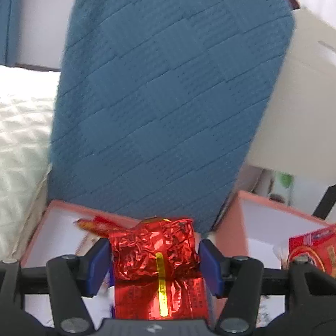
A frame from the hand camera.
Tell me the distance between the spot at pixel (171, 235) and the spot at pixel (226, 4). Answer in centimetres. approx 39.0 cm
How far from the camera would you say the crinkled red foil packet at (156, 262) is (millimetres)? 137 mm, roughly.
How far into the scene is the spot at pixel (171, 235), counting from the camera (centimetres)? About 14.5 cm from the camera.
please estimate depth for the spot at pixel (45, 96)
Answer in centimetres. Around 59.4 cm.
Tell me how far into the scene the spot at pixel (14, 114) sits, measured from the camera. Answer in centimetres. The depth is 47.2 cm.
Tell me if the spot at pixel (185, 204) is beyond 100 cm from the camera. No
